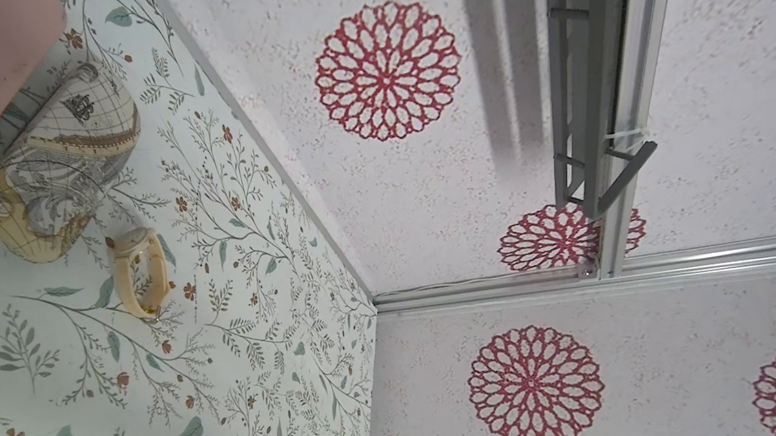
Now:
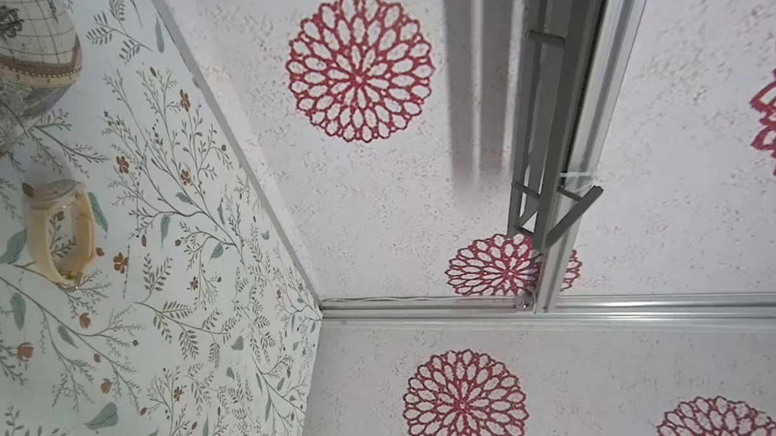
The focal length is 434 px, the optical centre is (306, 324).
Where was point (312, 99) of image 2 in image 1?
[344, 107]
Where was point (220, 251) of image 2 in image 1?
[274, 266]
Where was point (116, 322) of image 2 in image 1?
[192, 345]
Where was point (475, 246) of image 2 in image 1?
[526, 220]
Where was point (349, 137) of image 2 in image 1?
[383, 136]
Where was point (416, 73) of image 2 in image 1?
[442, 65]
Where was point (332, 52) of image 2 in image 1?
[357, 61]
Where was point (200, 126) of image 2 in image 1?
[243, 154]
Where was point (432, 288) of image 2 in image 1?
[486, 269]
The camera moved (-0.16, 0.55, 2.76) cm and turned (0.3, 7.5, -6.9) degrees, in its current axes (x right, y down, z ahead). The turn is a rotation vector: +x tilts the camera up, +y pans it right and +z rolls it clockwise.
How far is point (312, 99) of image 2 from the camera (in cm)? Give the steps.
Match in image 1: (344, 107)
Lens distortion: small, but non-square pixels can throw off triangulation
Depth ≈ 54.5 cm
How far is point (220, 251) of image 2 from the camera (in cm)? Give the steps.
Match in image 1: (274, 266)
Lens distortion: small
Without the rotation = (274, 266) rotated by (-0.3, -7.5, 6.9) degrees = (223, 260)
Shift in y = 260 − 251 = 9 px, too small to triangulate
Depth ≈ 53.2 cm
